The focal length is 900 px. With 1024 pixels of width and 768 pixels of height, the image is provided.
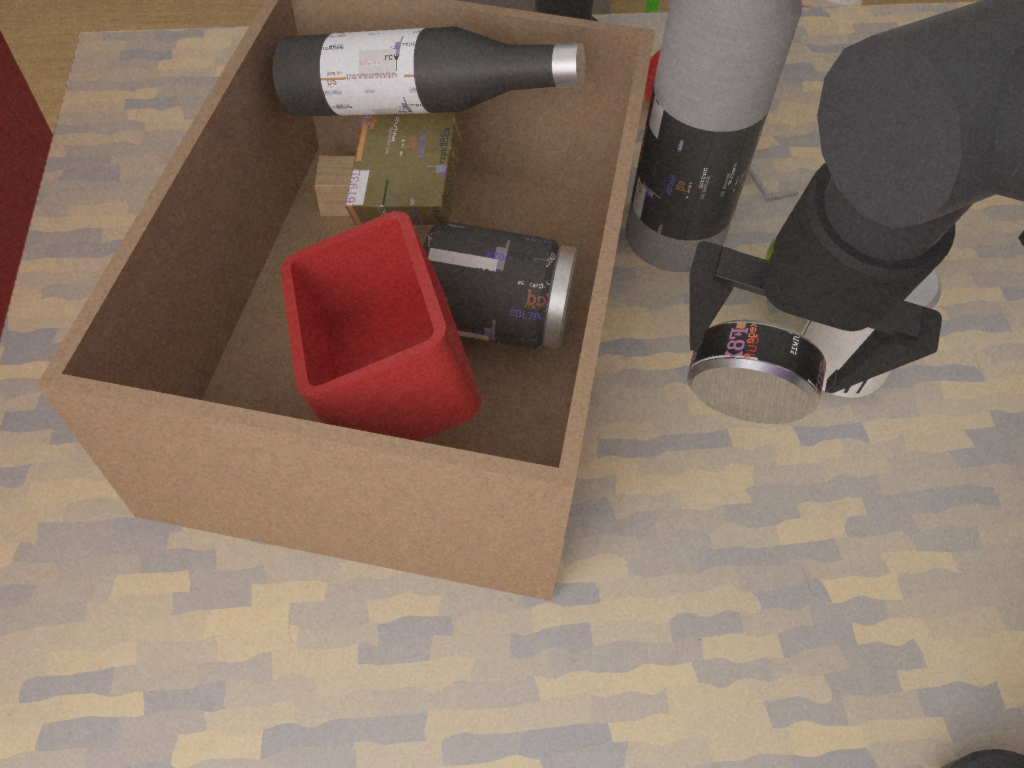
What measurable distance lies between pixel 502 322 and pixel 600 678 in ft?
0.856

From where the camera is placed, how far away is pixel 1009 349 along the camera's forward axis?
0.743 meters

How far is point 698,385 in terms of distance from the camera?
592 millimetres

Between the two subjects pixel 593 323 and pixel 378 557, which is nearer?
pixel 593 323

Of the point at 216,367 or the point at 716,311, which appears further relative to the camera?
the point at 216,367

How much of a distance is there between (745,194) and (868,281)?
0.448m

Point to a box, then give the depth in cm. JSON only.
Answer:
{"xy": [405, 167], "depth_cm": 67.9}

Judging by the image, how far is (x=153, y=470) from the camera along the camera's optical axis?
0.559 m

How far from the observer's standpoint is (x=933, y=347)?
1.586ft

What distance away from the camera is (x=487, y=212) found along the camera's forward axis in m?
0.805

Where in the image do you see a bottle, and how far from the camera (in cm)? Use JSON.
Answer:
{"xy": [413, 71], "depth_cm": 64.4}

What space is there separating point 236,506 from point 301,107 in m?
0.312

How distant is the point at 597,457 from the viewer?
67.4 centimetres

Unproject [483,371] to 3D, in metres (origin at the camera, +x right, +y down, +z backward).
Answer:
(-0.023, -0.010, -0.710)

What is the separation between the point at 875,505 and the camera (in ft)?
2.162

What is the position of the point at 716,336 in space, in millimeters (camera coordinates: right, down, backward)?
(130, -30, -571)

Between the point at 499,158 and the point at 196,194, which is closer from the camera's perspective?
the point at 196,194

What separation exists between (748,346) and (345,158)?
0.411 meters

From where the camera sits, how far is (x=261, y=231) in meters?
0.744
